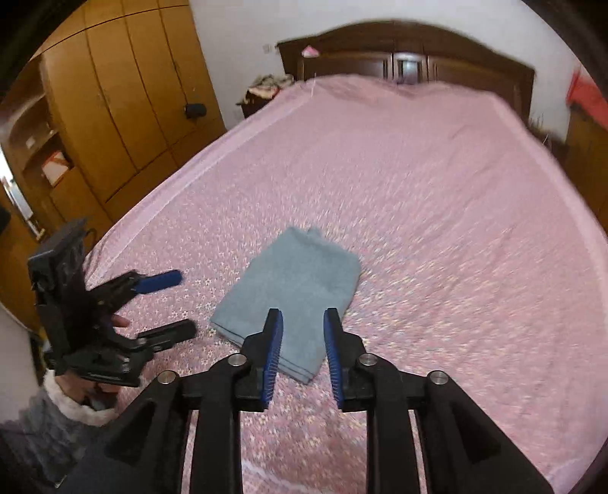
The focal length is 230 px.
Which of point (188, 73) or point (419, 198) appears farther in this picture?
point (188, 73)

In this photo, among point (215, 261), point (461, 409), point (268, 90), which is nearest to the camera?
point (461, 409)

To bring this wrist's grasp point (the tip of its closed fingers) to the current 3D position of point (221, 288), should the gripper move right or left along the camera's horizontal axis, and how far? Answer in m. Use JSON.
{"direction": "left", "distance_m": 0.125}

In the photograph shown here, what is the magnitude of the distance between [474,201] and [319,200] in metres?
0.32

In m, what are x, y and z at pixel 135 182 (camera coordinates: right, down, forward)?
(-1.369, -0.616, 1.517)

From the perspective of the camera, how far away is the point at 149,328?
1.060 ft

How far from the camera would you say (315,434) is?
20.1cm

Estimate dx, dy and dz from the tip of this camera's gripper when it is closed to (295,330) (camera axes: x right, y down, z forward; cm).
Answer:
(-0.8, 4.6, 13.2)

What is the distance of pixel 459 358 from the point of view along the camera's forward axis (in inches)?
8.16

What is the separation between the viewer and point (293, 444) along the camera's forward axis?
0.20 meters

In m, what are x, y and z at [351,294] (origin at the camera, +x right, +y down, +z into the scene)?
(0.062, 0.046, 0.289)

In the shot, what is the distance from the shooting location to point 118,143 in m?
1.23

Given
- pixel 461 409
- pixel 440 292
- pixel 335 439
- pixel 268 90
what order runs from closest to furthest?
pixel 461 409
pixel 335 439
pixel 440 292
pixel 268 90

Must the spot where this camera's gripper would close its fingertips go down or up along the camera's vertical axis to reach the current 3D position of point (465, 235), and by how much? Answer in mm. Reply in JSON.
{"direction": "up", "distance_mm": 72}

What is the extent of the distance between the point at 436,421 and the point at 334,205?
39.8 centimetres

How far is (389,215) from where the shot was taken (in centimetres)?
37.9

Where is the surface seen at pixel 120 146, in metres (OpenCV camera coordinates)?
(-1.399, -0.861, 1.260)

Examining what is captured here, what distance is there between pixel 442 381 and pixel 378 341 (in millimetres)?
195

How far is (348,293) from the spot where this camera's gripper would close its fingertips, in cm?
17.0

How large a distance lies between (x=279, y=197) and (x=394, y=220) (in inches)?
9.19

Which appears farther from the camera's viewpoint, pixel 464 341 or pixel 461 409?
pixel 464 341

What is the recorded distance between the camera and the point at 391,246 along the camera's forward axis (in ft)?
1.10

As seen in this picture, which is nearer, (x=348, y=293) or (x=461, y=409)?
(x=461, y=409)

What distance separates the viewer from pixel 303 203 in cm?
44.4

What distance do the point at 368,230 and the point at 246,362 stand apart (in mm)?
318

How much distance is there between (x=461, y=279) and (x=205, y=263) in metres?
0.41

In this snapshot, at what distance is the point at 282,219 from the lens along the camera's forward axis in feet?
1.39
